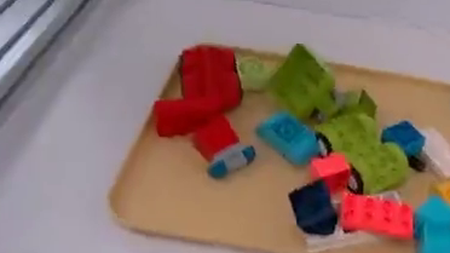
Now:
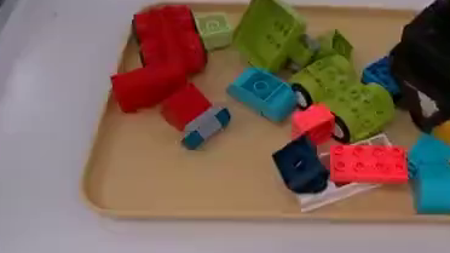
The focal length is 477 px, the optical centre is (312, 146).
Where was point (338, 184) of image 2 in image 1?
[345, 231]
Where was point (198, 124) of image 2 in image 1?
[226, 156]
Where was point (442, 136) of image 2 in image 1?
[449, 200]
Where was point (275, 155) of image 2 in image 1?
[291, 195]
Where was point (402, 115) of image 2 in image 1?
[415, 177]
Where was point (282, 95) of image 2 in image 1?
[305, 141]
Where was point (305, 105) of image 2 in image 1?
[325, 154]
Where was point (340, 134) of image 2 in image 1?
[354, 186]
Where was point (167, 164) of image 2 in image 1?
[190, 188]
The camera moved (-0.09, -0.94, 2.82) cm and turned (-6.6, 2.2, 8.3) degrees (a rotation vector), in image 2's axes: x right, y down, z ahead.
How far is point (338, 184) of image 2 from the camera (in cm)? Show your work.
In image 1: (345, 231)
Lens distortion: small
Without the rotation = (345, 231) rotated by (6.6, -2.2, -8.3) degrees = (334, 171)
Parallax in y = 171 - 184 = -13 px
Pixels from centre = 171 - 146 = 25 px
Depth = (focal length * move down - pixels from centre * move ahead) / parallax = (477 * (-0.94) - 25 * 2.82) / (-13) = (-448.38 - 70.5) / (-13) = -518.88 / (-13) = 39.9 cm
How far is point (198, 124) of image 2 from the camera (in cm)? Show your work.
In image 1: (226, 156)
Lens distortion: small
Without the rotation = (226, 156) rotated by (6.6, -2.2, -8.3) degrees = (205, 115)
Parallax in y = 115 - 124 = -9 px, too small to triangulate
Depth: about 41.2 cm
